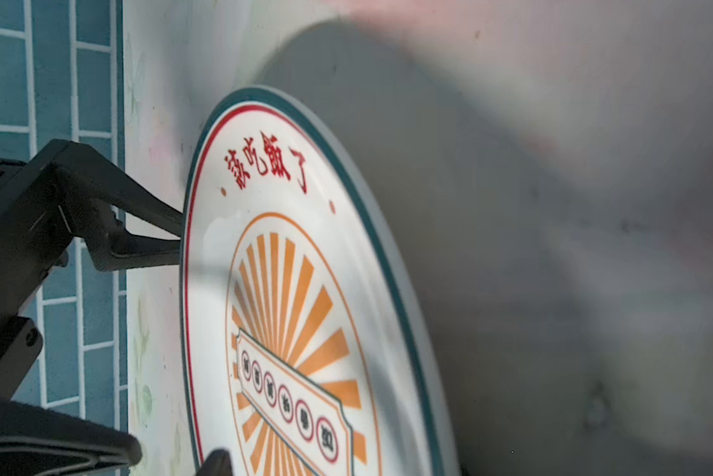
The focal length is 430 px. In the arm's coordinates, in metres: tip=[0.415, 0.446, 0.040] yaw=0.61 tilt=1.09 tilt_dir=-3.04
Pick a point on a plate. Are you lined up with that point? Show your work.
Plate: at (311, 370)
Where the gripper would land if lowered vertically: (351, 452)
Gap right in the image ~ -0.022 m
Gap up in the image ~ 0.010 m
Image right, in the arm's axes = (cos(yaw), sin(yaw)) = (cos(0.61), sin(0.61)) = (0.820, 0.573)
Image up, in the arm's axes = (-sin(yaw), cos(yaw)) = (-0.573, 0.820)
Move = gap right * image right + gap up * image up = -0.022 * (0.820, 0.573) + 0.010 * (-0.573, 0.820) = (-0.024, -0.004) m
Target = tip + move = (0.415, 0.446) + (-0.024, -0.004) = (0.391, 0.442) m
Length of the move = sqrt((-0.024)**2 + (-0.004)**2) = 0.024 m
Lined up (within 0.02 m)? 0.024 >= 0.02, so no
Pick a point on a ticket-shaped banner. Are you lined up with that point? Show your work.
Ticket-shaped banner: at (294, 405)
Where the gripper would land if lowered vertically: (351, 452)
Gap right in the image ~ -0.032 m
Gap up in the image ~ -0.002 m
Image right, in the arm's axes = (cos(yaw), sin(yaw)) = (cos(0.61), sin(0.61)) = (0.820, 0.573)
Image up, in the arm's axes = (-sin(yaw), cos(yaw)) = (-0.573, 0.820)
Move = gap right * image right + gap up * image up = -0.032 * (0.820, 0.573) + (-0.002) * (-0.573, 0.820) = (-0.025, -0.020) m
Target = tip + move = (0.415, 0.446) + (-0.025, -0.020) = (0.390, 0.426) m
Length of the move = sqrt((-0.025)**2 + (-0.020)**2) = 0.032 m
Lined up (within 0.02 m)? 0.032 >= 0.02, so no
